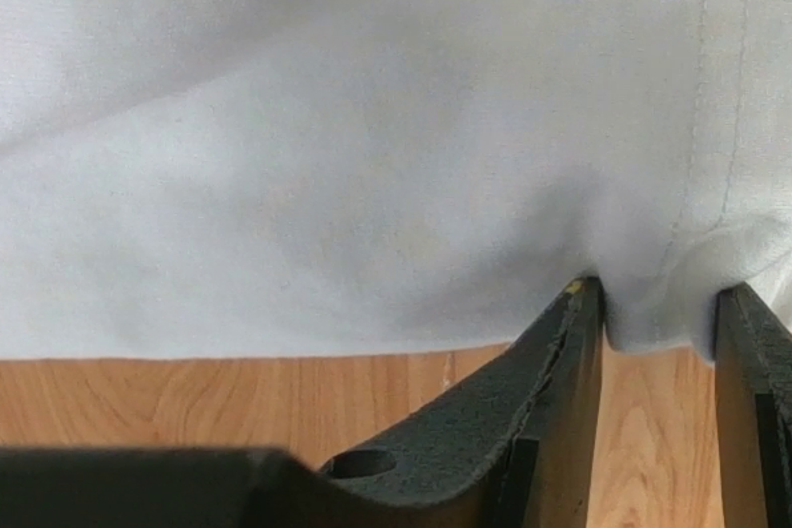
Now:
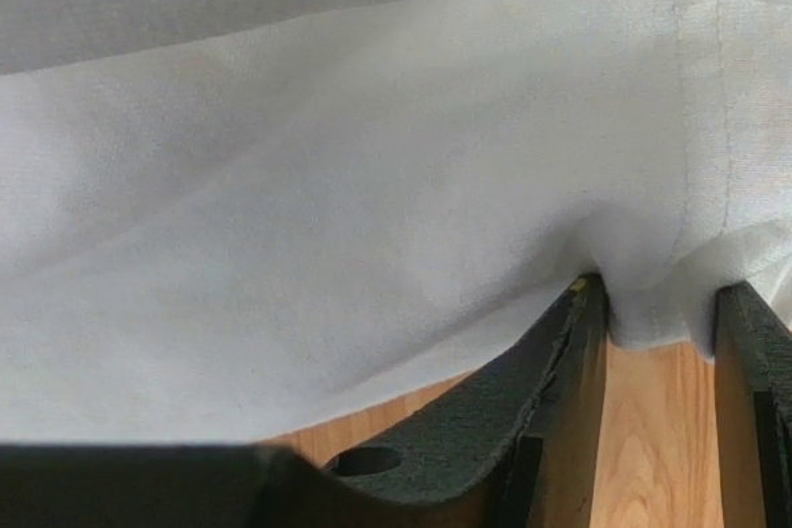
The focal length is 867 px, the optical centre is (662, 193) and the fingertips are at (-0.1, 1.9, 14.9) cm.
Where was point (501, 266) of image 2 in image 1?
[508, 202]
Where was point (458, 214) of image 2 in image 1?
[467, 154]
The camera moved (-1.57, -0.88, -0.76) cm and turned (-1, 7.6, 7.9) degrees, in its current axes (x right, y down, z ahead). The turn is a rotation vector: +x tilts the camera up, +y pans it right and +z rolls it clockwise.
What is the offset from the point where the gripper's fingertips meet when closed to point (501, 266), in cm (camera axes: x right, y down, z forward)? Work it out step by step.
Match in image 1: (508, 202)
Lens distortion: small
With the camera's turn undone = (508, 202) rotated by (1, -7.6, -7.9) degrees = (388, 217)
Disparity in x = 388 - 501 = -113 px
Pixels from centre = 388 - 662 = -274 px
Depth = (focal length · move right - pixels from centre · move ahead) / disparity = (867 · (-1.57) - (-274) · (-0.76)) / (-113) = (-1361.19 - 208.24) / (-113) = -1569.43 / (-113) = 13.9 cm
Right of the camera = (x - centre x) · depth / focal length = (501 - 662) · 13.9 / 867 = -2.6 cm
Down from the camera = (y - centre y) · depth / focal length = (266 - 193) · 13.9 / 867 = 1.2 cm
From the fingertips = (right, down, depth) - fingertips = (-2.6, 1.2, 13.9) - (-0.1, 1.9, 14.9) = (-2.5, -0.7, -1.0) cm
Would closing now pinch that exact spot? maybe
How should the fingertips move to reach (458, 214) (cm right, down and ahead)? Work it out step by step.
Match in image 1: (467, 154)
Lens distortion: small
With the camera's turn undone = (467, 154) rotated by (1, -7.6, -7.9) degrees = (337, 173)
Disparity in x = 337 - 458 = -121 px
Pixels from centre = 337 - 662 = -325 px
Depth = (focal length · move right - pixels from centre · move ahead) / disparity = (867 · (-1.57) - (-325) · (-0.76)) / (-121) = (-1361.19 - 247) / (-121) = -1608.19 / (-121) = 13.3 cm
Right of the camera = (x - centre x) · depth / focal length = (458 - 662) · 13.3 / 867 = -3.1 cm
Down from the camera = (y - centre y) · depth / focal length = (214 - 193) · 13.3 / 867 = 0.3 cm
From the fingertips = (right, down, depth) - fingertips = (-3.1, 0.3, 13.3) - (-0.1, 1.9, 14.9) = (-3.0, -1.6, -1.6) cm
Would closing now pinch that exact spot? no
